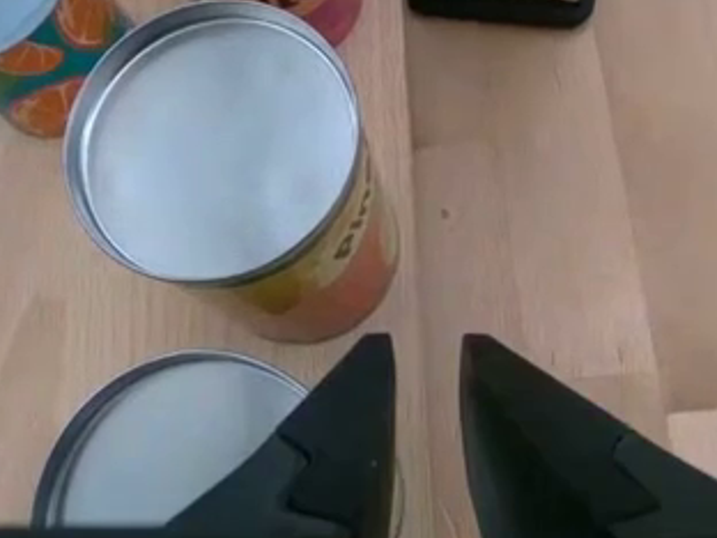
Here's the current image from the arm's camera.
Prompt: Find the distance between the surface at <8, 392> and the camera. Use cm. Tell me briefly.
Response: Depth: 25.8 cm.

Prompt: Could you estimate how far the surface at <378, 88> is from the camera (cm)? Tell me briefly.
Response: Close to 26.7 cm.

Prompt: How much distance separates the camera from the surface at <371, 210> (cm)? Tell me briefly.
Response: Roughly 18.8 cm.

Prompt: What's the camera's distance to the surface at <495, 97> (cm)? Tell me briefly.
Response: Around 30.8 cm.

